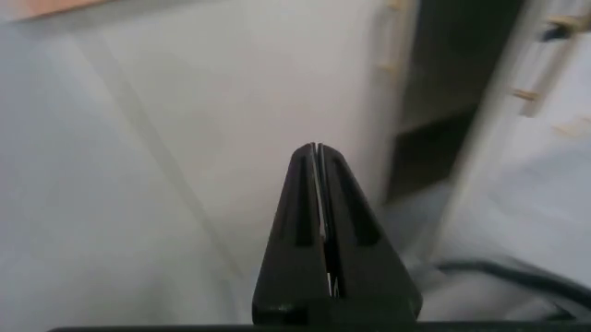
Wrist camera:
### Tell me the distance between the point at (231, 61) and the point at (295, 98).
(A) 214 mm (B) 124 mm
B

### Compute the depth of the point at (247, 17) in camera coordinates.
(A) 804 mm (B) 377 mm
B

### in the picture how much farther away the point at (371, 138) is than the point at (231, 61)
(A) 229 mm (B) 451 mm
A

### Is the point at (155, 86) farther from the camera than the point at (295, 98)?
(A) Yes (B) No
B

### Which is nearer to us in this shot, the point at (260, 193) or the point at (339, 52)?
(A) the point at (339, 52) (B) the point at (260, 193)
A

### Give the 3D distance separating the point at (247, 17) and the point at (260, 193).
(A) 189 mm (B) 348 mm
B

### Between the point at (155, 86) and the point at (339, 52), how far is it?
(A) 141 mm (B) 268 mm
B

